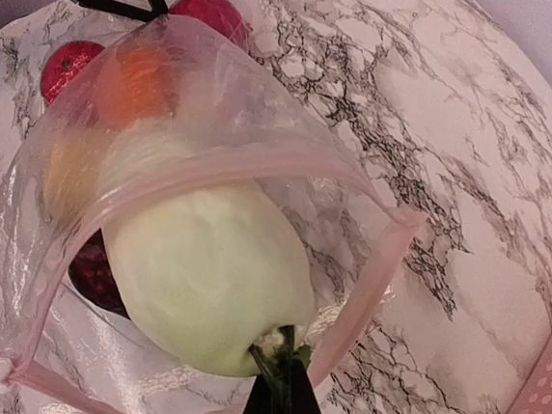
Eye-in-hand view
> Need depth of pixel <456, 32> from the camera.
Approximately 33.5 cm
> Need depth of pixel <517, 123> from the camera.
Approximately 29.0 cm
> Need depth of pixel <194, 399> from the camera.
Approximately 19.5 cm
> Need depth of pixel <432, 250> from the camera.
Approximately 23.8 cm
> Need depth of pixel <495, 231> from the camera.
Approximately 24.6 cm
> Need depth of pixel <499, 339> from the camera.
Approximately 21.4 cm
